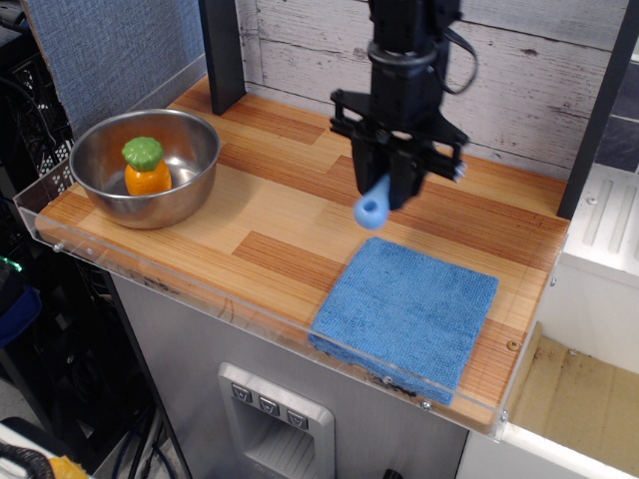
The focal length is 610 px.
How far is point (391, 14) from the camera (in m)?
0.340
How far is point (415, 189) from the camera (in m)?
0.421
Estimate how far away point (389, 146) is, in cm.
39.9
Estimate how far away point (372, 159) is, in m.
0.413
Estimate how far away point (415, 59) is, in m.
0.346
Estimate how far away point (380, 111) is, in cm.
38.0
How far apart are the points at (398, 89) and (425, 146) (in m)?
0.043
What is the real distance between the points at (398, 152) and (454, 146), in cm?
3.9
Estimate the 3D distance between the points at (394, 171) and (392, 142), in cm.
2.0
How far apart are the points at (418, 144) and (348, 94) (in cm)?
6.4
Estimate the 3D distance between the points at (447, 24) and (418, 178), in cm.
10.4
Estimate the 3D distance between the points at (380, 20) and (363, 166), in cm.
9.9
